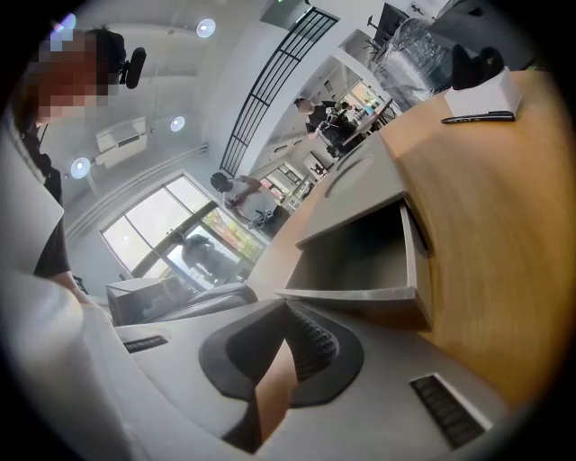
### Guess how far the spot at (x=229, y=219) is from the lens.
Approximately 598 centimetres.

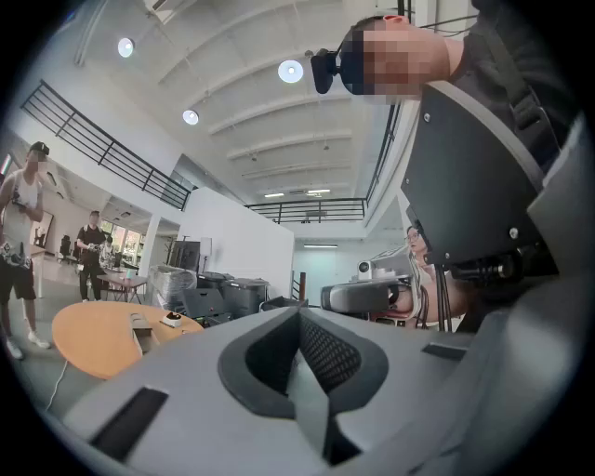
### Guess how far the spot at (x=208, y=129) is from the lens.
Approximately 528 centimetres.

